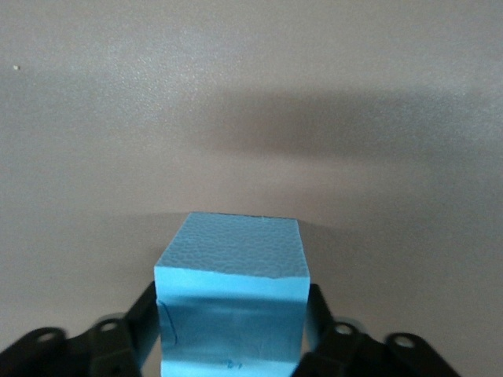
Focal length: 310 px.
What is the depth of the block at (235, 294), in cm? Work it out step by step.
True size ~ 5.7 cm
Edge pixels: (156, 294), (307, 294)
Size in pixels = 307 - 156 = 151 px
Depth = focal length * true size / size in pixels = 310 * 5.7 / 151 = 11.7 cm
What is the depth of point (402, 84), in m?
0.146
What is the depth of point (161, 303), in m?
0.115
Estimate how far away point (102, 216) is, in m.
0.169
